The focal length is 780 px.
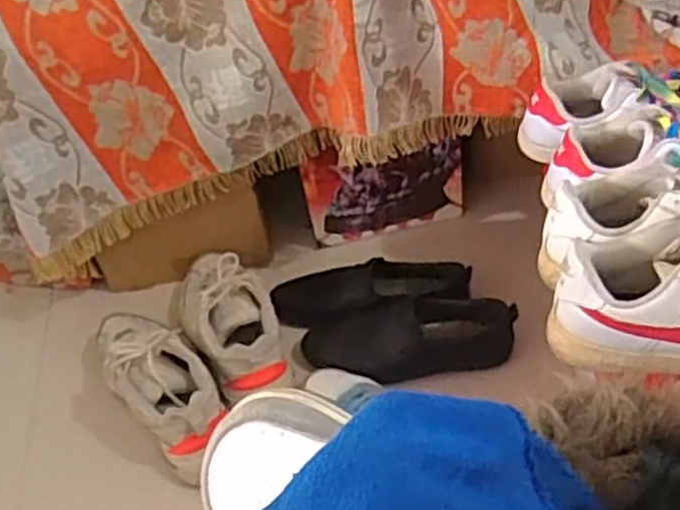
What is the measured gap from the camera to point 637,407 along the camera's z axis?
13.15 inches

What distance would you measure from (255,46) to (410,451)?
1.984 feet

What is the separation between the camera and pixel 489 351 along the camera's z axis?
2.903 ft

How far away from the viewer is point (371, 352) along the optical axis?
0.89m

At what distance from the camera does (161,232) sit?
978 millimetres

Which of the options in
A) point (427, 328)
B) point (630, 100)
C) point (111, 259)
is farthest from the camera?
point (111, 259)

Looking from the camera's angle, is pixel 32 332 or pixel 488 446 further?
pixel 32 332

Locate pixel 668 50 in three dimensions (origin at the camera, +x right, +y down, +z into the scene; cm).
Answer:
(35.5, -22.2, 81.4)

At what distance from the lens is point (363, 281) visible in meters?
0.94

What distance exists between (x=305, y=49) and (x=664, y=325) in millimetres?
460

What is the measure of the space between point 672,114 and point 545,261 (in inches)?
7.66

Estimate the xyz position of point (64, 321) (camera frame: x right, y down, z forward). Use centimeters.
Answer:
(-33.0, 8.1, 97.7)

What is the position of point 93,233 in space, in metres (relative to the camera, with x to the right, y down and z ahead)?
(-0.277, -0.025, 0.915)

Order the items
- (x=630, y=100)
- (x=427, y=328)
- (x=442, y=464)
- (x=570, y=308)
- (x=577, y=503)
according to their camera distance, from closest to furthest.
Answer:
1. (x=442, y=464)
2. (x=577, y=503)
3. (x=570, y=308)
4. (x=630, y=100)
5. (x=427, y=328)

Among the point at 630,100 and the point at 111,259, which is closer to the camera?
the point at 630,100

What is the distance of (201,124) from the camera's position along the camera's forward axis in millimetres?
857

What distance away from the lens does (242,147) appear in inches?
34.50

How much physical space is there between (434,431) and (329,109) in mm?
641

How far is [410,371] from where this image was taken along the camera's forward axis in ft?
2.91

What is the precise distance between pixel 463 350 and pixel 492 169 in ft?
0.87

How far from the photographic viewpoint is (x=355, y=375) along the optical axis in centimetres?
86.2

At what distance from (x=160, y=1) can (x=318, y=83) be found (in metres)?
0.17

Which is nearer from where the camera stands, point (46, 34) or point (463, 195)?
point (46, 34)
